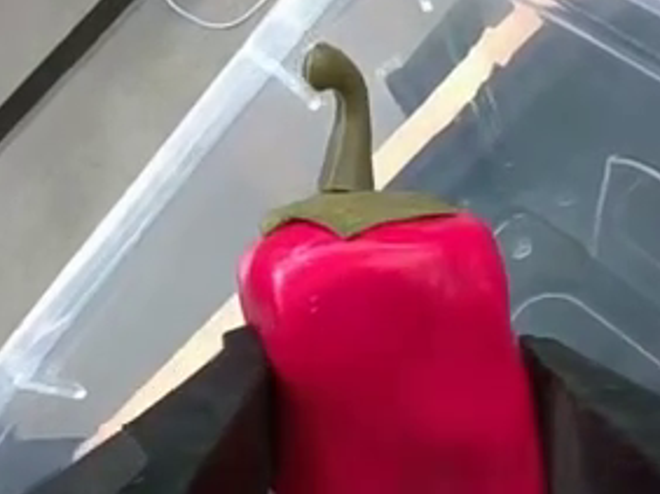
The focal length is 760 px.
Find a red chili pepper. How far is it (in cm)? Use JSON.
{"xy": [380, 389], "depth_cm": 9.0}
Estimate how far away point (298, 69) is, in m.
0.17
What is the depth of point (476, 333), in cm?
9.1
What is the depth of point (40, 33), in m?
1.64
